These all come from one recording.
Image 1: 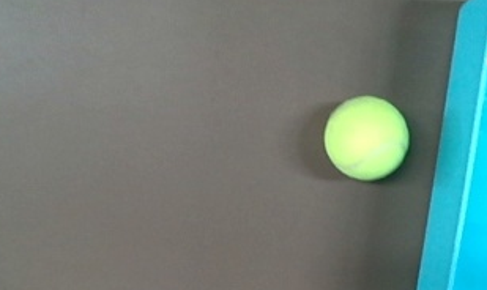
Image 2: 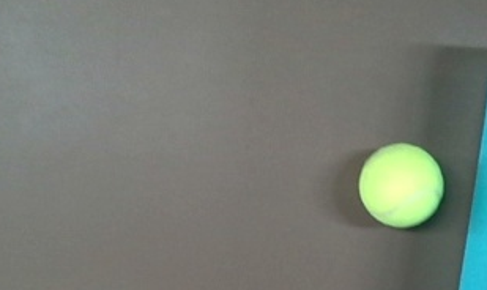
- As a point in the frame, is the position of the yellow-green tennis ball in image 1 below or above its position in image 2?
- above
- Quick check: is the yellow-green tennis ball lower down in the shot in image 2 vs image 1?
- yes
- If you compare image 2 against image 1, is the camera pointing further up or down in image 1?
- down
